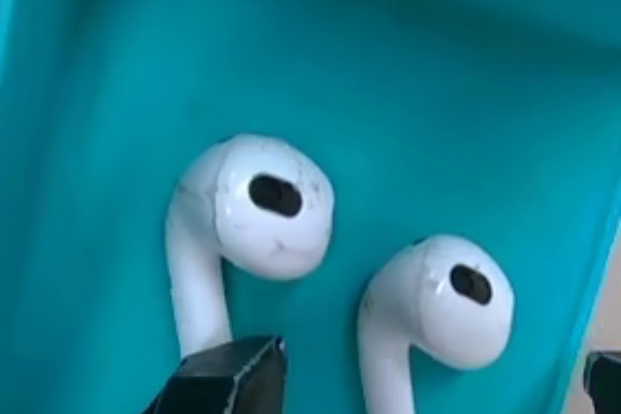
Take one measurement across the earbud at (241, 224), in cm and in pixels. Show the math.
Actual span ≈ 2.1 cm
Endpoints: (172, 283), (314, 164)
Span in the image = √((314 − 172)² + (283 − 164)²) = 185 px
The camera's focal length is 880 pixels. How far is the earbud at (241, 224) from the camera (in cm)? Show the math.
Distance = focal length × actual span ÷ span in the image = 880 × 2.1 ÷ 185 = 10.0 cm
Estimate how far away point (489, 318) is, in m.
0.101
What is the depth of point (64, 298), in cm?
10.1
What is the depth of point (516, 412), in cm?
11.6
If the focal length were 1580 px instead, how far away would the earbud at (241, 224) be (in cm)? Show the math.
Distance = focal length × actual span ÷ span in the image = 1580 × 2.1 ÷ 185 = 17.9 cm
